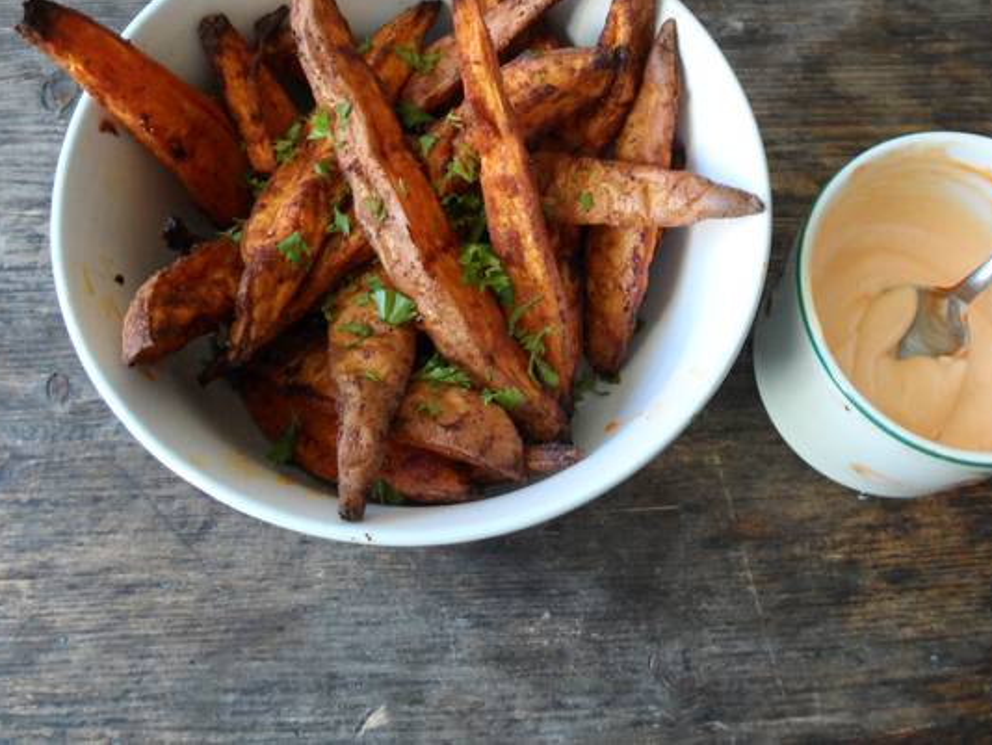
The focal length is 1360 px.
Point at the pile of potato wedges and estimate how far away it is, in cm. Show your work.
Position in the image: (413, 216)
Edges: (140, 288), (753, 199)
Size in pixels = √((753 - 140)² + (288 - 199)²) = 619 px
Actual size ≈ 15.1 cm
Depth = focal length × actual size / size in pixels = 1360 × 15.1 / 619 = 33.2 cm
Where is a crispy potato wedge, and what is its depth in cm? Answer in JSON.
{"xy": [407, 209], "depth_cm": 31.7}
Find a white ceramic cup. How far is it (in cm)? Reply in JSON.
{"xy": [879, 437], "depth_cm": 33.8}
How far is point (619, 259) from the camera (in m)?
0.338
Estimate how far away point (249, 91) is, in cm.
35.0
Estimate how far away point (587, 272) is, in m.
0.347
